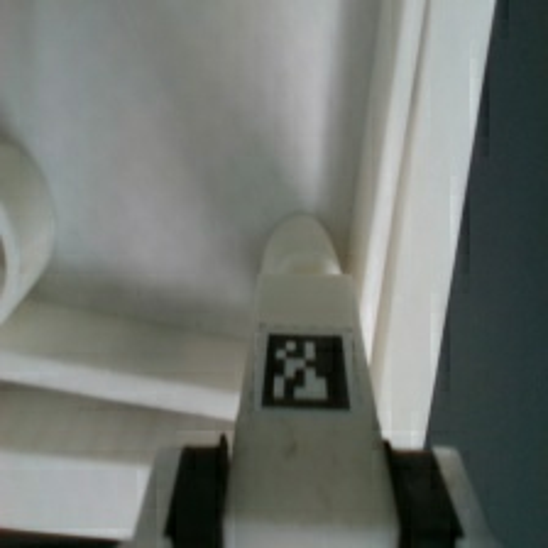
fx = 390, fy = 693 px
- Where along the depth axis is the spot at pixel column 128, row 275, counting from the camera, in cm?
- 16.3 cm
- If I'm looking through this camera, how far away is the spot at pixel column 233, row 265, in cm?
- 16.4 cm
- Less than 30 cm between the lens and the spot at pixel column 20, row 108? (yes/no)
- yes
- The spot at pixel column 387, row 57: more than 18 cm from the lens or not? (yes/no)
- no
